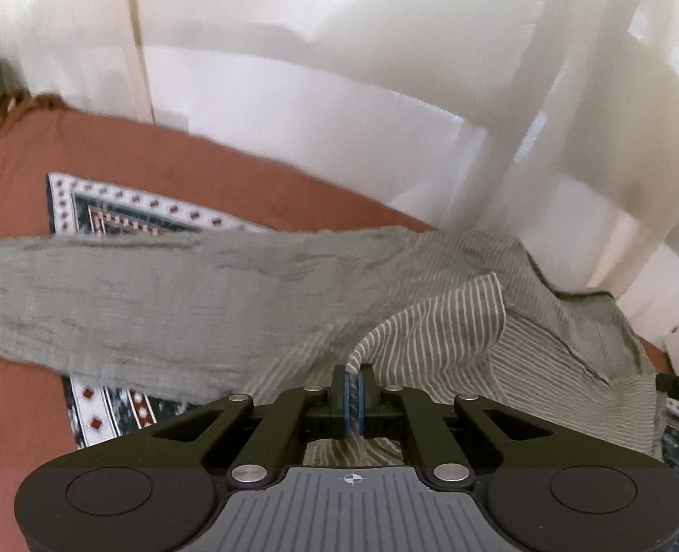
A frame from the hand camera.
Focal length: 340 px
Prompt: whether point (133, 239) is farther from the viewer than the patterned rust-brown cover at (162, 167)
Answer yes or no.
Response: No.

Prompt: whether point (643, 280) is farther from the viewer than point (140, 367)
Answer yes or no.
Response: Yes.

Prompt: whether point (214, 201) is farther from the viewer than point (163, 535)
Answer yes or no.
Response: Yes.

